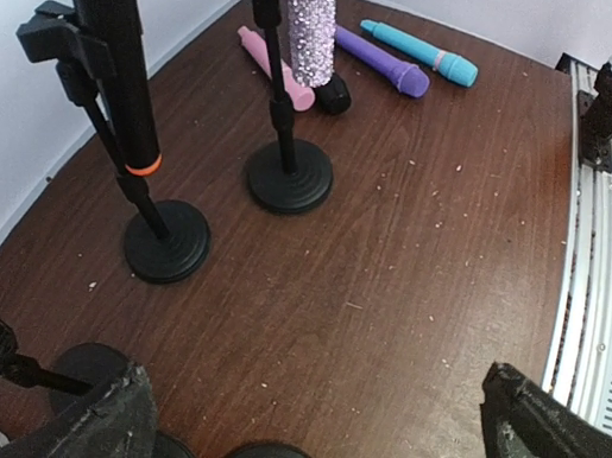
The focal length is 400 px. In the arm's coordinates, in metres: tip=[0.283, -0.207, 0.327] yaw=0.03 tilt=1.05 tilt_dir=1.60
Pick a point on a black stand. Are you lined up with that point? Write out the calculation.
Black stand: pixel (168, 239)
Where the gripper would land if lowered straight down: (317, 426)
Offset right in the image ≈ -0.175 m
Offset up in the image ≈ 0.197 m
Image right, in the arm's axes = (cos(yaw), sin(yaw)) = (cos(0.03), sin(0.03)) = (1.000, 0.030)
Image up, in the arm's axes = (-sin(yaw), cos(yaw)) = (-0.030, 1.000)
Move = offset right · image right + offset up · image up = -0.175 · (1.000, 0.030) + 0.197 · (-0.030, 1.000) = (-0.181, 0.192) m
Target = tip + move = (0.283, -0.207) + (-0.181, 0.192) = (0.102, -0.015) m
Distance to move = √((-0.181)² + 0.192²) = 0.264 m
Lined up (within 0.02 m)? 0.264 ≥ 0.02, so no
